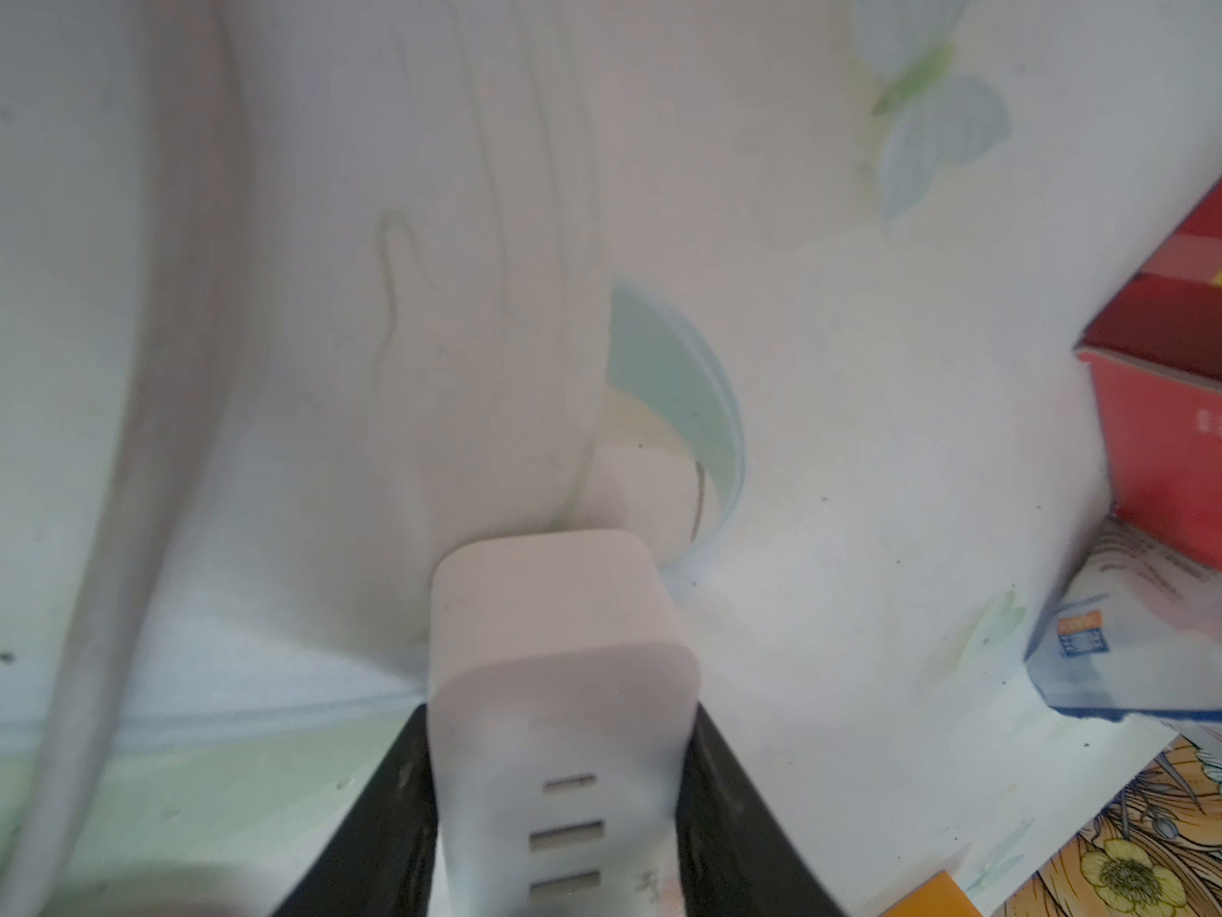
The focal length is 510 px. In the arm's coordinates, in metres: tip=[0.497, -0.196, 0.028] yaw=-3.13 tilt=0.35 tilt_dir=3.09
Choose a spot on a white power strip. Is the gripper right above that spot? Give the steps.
White power strip: pixel (549, 604)
Where the gripper would land: (561, 734)
Error right in the picture ~ -0.003 m
Error up in the picture ~ 0.034 m
Picture right, in the arm's axes = (cos(yaw), sin(yaw)) = (cos(-3.13), sin(-3.13)) = (-1.000, -0.012)
Picture up, in the arm's axes = (-sin(yaw), cos(yaw)) = (0.012, -1.000)
Move = error right * picture right + error up * picture up = -0.003 * (-1.000, -0.012) + 0.034 * (0.012, -1.000) = (0.003, -0.034) m
Goal = tip + move = (0.497, -0.196) + (0.003, -0.034) = (0.500, -0.230) m
Distance to move = sqrt(0.003**2 + (-0.034)**2) = 0.034 m
Lined up (within 0.02 m)? 0.034 >= 0.02, so no
